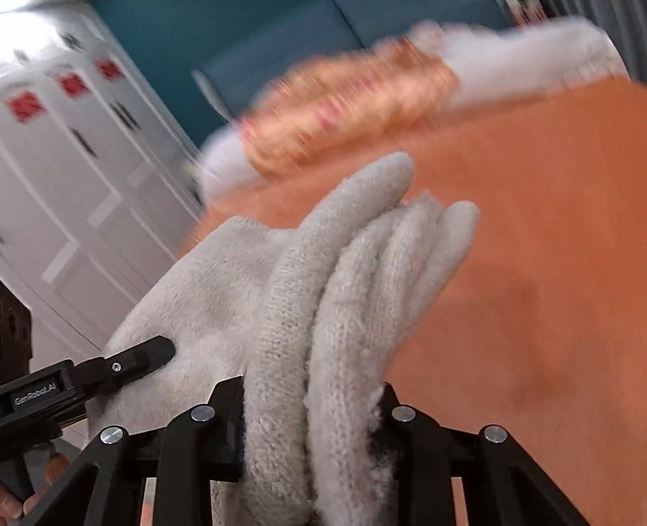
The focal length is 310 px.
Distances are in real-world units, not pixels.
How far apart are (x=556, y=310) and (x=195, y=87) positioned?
7.234 feet

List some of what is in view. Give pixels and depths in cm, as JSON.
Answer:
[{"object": "garment", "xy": [344, 274], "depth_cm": 11.3}]

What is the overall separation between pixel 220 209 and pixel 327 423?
3.870 ft

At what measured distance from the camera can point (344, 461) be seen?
7.2 cm

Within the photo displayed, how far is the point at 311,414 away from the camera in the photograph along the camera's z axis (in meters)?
0.085

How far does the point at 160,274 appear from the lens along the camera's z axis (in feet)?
4.997

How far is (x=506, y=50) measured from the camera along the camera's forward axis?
0.617 meters

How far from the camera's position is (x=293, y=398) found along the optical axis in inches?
3.46

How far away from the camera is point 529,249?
367 mm

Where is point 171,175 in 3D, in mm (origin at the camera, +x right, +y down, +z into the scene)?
(-969, -570, 1771)

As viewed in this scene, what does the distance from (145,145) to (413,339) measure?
192.7 centimetres

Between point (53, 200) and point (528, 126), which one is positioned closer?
point (528, 126)

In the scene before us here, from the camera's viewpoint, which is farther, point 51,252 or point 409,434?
point 51,252

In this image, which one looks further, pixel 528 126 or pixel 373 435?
pixel 528 126

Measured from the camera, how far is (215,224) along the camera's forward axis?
41.76 inches

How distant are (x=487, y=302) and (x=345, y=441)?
13.46 inches

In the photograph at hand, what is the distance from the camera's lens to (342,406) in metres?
0.083

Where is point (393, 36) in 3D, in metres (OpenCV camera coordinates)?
(0.391, -1.201, 1.300)
